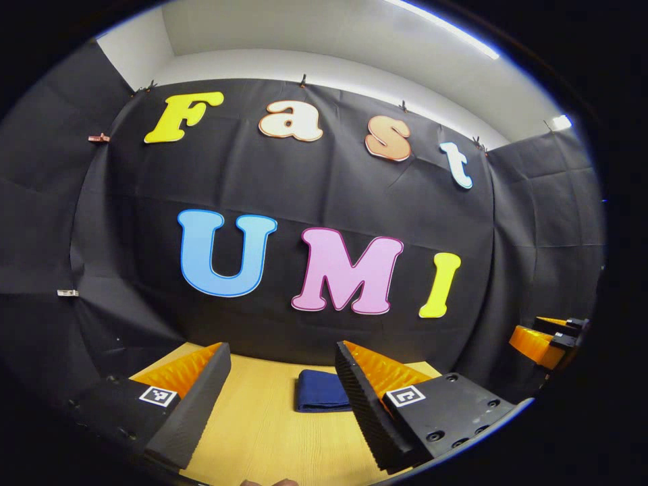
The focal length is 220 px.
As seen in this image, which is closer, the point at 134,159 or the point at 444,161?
the point at 134,159

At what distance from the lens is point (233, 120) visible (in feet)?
2.078

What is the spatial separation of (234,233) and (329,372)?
64.2cm

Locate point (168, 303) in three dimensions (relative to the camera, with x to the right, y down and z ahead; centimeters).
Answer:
(-54.9, 25.1, 59.9)

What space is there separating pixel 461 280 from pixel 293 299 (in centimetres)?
68.6

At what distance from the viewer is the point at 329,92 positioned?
72.6 centimetres

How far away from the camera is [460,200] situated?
0.778 metres

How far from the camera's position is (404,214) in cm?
72.3

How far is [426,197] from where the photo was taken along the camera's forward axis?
2.451ft

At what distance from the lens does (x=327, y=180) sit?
2.238 feet

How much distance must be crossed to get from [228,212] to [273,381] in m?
0.656

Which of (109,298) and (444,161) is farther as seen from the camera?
(444,161)

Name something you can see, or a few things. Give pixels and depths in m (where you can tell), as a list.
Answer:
- wooden table (264,431)
- dark blue jeans (321,391): 0.520 m

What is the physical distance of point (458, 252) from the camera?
0.759m

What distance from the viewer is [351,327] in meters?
0.695

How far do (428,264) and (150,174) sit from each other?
3.584 ft

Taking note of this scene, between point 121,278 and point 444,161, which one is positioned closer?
point 121,278

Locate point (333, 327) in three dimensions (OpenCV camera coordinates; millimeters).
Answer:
(41, 326, 688)
